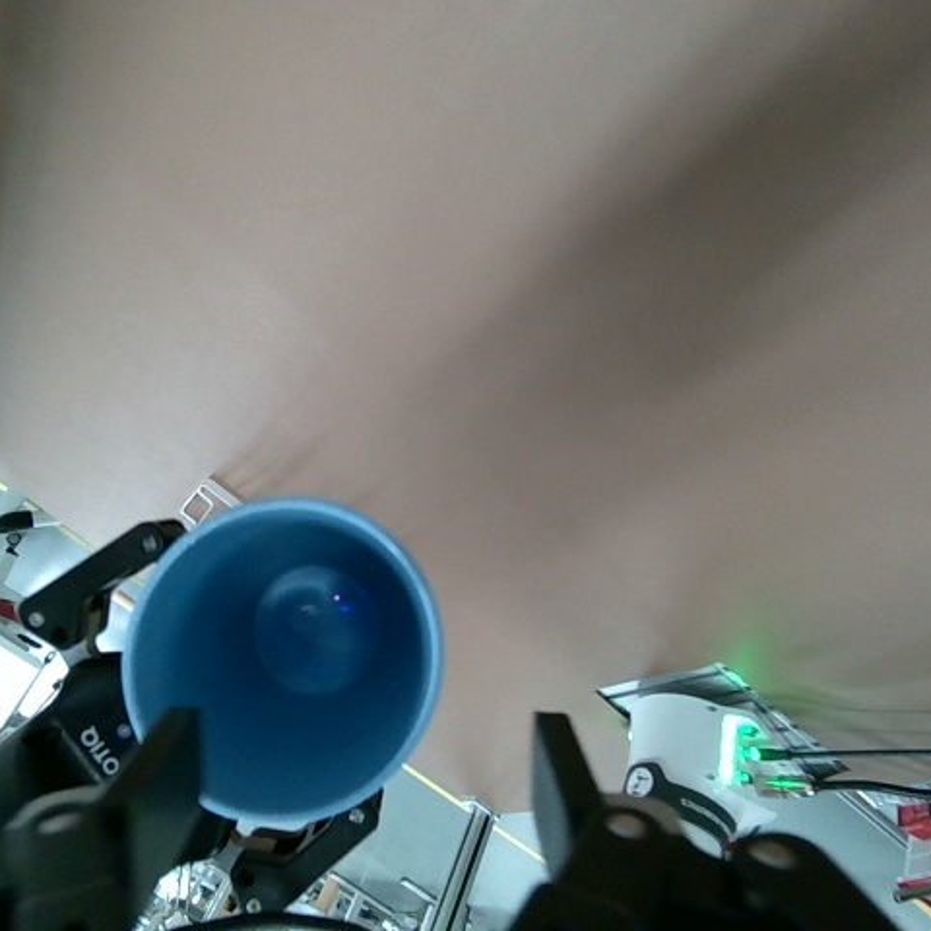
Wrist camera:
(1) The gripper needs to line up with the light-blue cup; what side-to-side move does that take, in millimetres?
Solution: 29 millimetres to the left
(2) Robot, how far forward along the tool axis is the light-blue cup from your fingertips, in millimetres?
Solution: approximately 62 millimetres
